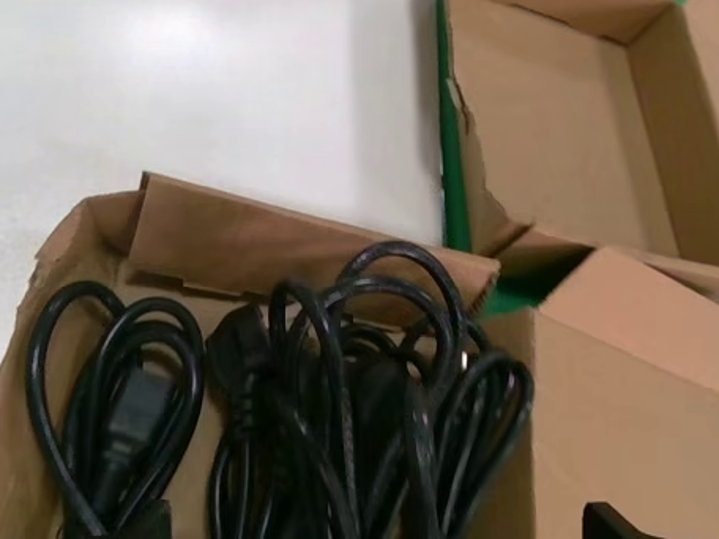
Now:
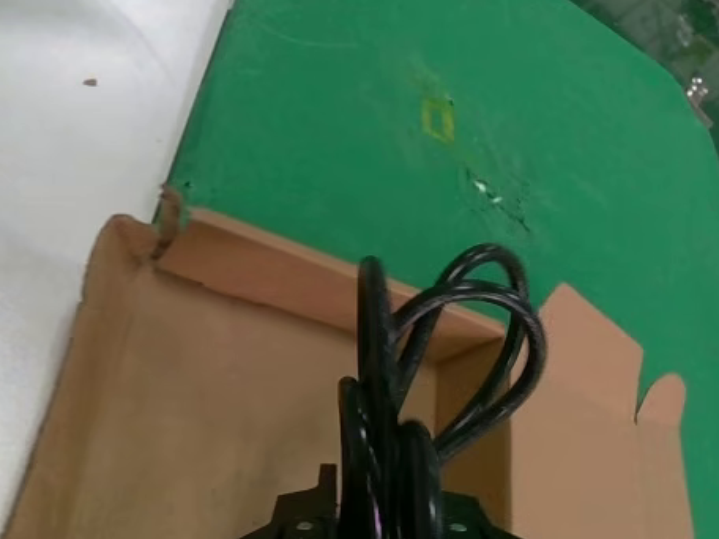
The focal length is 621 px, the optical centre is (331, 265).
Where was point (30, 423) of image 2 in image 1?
[414, 61]
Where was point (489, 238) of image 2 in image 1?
out of view
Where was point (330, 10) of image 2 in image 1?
out of view
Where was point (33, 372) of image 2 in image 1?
[406, 37]
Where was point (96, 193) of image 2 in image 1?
out of view
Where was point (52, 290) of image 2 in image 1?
out of view
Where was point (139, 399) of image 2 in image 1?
[468, 48]
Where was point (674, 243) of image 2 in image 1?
out of view
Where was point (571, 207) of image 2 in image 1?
out of view
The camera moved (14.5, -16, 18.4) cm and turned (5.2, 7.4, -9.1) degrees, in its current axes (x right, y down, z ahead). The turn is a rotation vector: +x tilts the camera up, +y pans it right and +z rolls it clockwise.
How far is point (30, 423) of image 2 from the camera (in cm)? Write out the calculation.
In image 1: (414, 61)
Lens distortion: small
Corrected for the turn = (414, 61) rotated by (-5.2, -7.4, 9.1) degrees = (358, 132)
Parallax in x = 358 - 30 = 328 px
Pixels from centre = 358 - 331 = 27 px
Depth = (focal length * move right - pixels from centre * move ahead) / parallax = (621 * 14.5 - 27 * 18.4) / 328 = (9004.5 - 496.8) / 328 = 8507.7 / 328 = 25.9 cm
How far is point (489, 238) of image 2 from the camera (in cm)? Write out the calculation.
In image 1: out of view, so can't triangulate
Depth by eye ~ 45.2 cm
